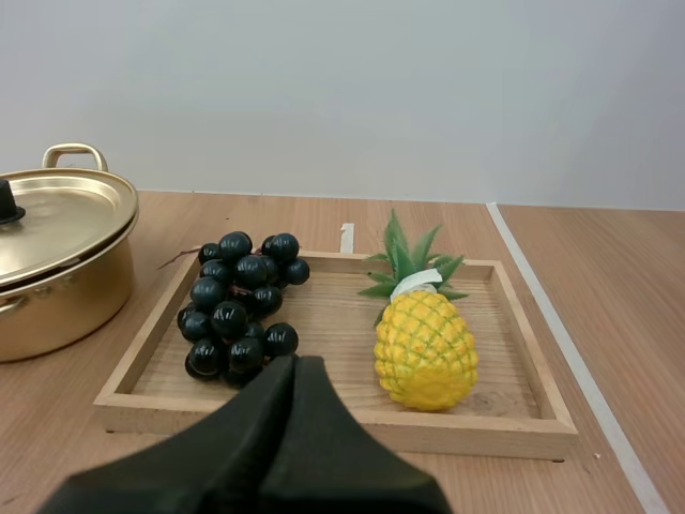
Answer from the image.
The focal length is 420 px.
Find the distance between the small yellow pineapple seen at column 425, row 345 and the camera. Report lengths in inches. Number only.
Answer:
8.5
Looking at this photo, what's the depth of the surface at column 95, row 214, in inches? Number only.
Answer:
11.7
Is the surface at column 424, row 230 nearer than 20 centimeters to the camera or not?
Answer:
Nope
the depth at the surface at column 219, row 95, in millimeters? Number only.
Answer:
430
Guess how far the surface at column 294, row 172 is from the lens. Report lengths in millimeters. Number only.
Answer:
474
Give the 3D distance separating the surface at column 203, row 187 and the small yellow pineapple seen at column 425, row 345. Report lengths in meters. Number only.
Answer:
0.368
